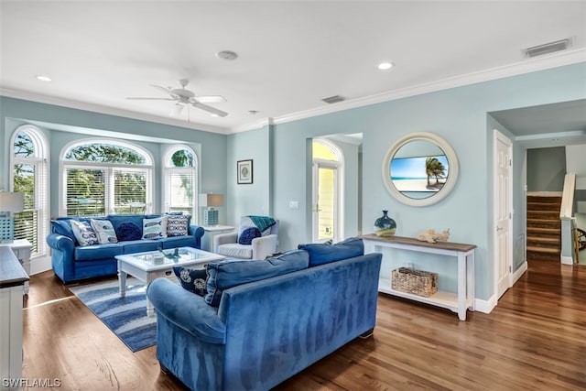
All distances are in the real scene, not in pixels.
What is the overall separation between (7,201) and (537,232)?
9521 mm

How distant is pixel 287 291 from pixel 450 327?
80.2 inches

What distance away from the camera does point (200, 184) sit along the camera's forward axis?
6488 mm

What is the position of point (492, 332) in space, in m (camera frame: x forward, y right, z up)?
(2.98, 1.92, -1.32)

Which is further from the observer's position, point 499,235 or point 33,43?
point 499,235

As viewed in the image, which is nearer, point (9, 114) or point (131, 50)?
point (131, 50)

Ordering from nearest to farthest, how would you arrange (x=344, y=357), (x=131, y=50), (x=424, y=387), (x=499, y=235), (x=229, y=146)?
(x=424, y=387) < (x=344, y=357) < (x=131, y=50) < (x=499, y=235) < (x=229, y=146)

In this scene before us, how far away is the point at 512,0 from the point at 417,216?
2440 mm

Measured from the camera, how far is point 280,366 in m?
2.06

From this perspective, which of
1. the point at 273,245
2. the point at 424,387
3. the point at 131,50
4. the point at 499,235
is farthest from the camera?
the point at 273,245

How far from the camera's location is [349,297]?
8.47 feet

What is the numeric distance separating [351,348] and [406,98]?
122 inches

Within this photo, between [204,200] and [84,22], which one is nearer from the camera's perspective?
[84,22]

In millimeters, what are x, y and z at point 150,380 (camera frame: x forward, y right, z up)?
(2209, -1016, -1320)

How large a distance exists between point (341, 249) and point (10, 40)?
11.5 feet

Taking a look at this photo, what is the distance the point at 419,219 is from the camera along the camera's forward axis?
13.0ft

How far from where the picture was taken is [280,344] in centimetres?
204

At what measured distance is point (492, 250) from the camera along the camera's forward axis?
11.7 feet

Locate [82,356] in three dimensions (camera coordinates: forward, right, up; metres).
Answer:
(2.50, -1.69, -1.30)

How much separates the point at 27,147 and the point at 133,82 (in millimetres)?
2502

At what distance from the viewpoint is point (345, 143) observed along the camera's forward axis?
23.2ft

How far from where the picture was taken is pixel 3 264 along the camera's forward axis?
208 cm

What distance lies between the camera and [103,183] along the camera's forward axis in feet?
19.3
